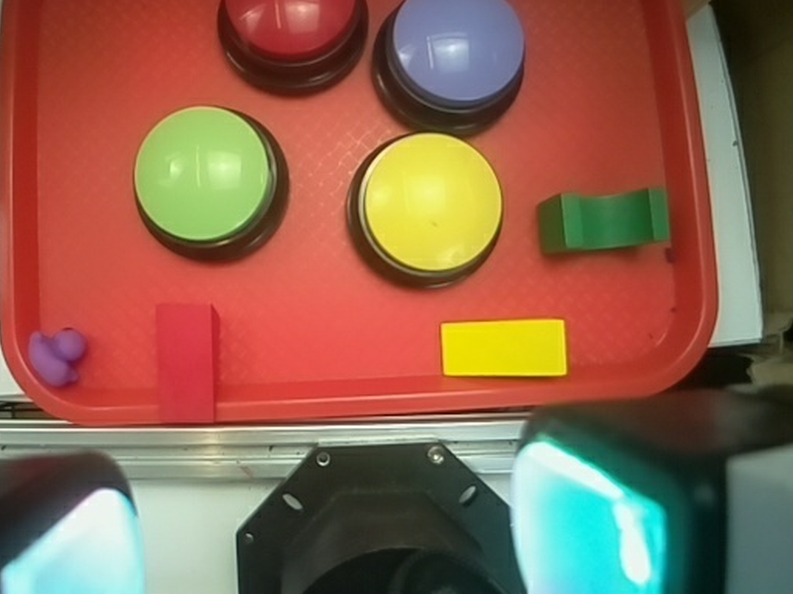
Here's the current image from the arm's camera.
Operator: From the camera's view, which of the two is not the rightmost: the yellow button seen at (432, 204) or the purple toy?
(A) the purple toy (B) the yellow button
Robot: (A)
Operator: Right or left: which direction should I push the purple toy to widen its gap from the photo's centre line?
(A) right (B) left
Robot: (B)
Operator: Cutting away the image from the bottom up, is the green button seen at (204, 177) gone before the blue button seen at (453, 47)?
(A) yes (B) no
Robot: (A)
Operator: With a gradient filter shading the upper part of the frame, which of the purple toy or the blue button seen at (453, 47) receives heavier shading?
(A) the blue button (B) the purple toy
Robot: (A)
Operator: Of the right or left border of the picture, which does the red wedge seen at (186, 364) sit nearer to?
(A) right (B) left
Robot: (B)
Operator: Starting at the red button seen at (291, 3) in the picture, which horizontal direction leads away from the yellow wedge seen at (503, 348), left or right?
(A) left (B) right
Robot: (A)
